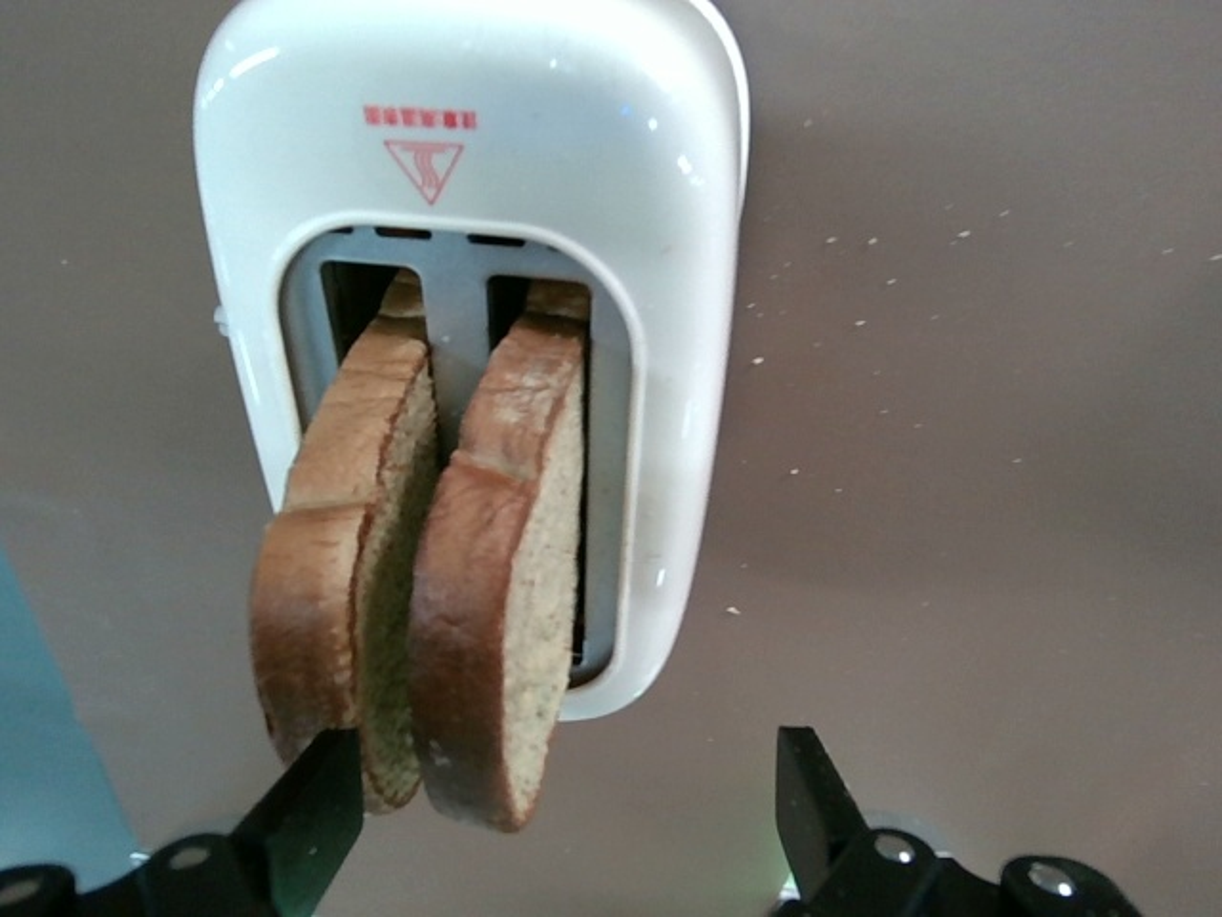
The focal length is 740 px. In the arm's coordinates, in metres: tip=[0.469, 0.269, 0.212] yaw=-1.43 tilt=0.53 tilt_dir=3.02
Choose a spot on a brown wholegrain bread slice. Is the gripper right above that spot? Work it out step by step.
Brown wholegrain bread slice: pixel (493, 597)
Where the gripper would land: (610, 566)
Offset right in the picture ≈ -0.013 m
Offset up in the picture ≈ 0.044 m, ignoring height (the point only appears below the landing spot because of the viewpoint)
Picture right, in the arm's axes = (cos(yaw), sin(yaw)) = (cos(-1.43), sin(-1.43)) = (0.140, -0.990)
Picture up, in the arm's axes = (-sin(yaw), cos(yaw)) = (0.990, 0.140)
Move = offset right × picture right + offset up × picture up = -0.013 × (0.140, -0.990) + 0.044 × (0.990, 0.140) = (0.042, 0.019) m
Goal = tip + move = (0.469, 0.269) + (0.042, 0.019) = (0.511, 0.288) m
Distance to move = √(0.042² + 0.019²) = 0.046 m
Lined up (within 0.02 m)? 0.046 ≥ 0.02, so no
